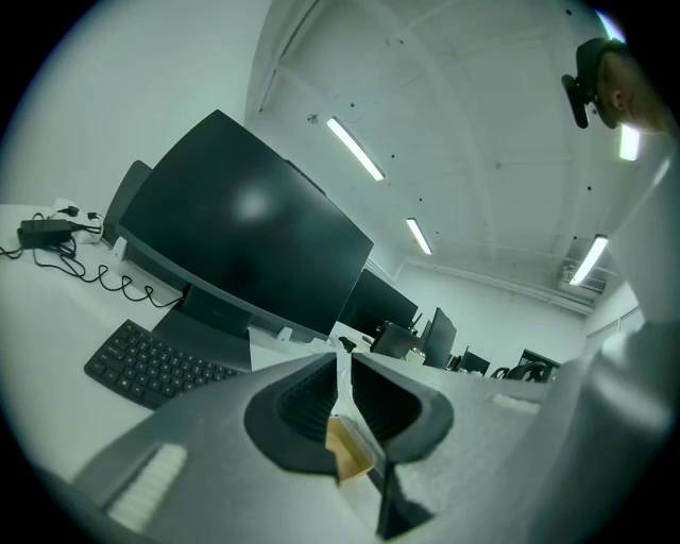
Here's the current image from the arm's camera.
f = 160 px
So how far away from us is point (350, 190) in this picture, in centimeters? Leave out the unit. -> 346.8
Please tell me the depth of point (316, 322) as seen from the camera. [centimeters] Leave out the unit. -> 39.1
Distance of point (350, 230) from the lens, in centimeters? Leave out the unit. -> 42.3
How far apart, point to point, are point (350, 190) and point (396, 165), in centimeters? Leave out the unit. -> 130.9
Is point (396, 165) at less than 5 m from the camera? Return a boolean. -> true
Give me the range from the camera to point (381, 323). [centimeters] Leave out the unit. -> 106.0
